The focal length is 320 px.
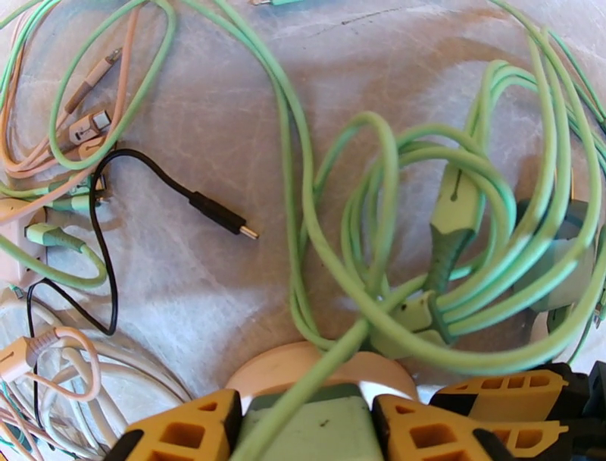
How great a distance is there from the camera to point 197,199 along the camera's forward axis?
115 mm

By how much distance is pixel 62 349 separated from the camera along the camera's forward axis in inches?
5.16

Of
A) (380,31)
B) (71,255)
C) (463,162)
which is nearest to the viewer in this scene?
(463,162)

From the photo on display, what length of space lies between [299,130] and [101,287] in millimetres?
116

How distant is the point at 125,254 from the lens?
0.409 ft

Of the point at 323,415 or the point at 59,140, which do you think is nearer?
the point at 323,415

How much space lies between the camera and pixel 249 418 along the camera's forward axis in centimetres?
8.3

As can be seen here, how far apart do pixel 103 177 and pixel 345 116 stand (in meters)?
0.104

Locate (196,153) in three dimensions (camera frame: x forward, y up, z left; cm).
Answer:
(11.6, 3.5, 4.2)

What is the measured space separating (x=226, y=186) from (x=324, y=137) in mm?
41

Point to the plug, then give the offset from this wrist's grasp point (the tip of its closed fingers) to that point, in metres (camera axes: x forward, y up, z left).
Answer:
(326, 437), offset (-0.020, -0.002, -0.003)

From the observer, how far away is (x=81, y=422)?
0.152 metres

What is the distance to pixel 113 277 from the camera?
0.111 metres

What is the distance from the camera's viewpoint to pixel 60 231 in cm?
11.1

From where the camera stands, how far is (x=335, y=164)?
116 mm

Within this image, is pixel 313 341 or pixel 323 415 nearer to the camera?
pixel 323 415

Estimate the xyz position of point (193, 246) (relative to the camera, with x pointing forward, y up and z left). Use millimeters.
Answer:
(123, -2, 45)

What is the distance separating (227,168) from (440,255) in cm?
8.1
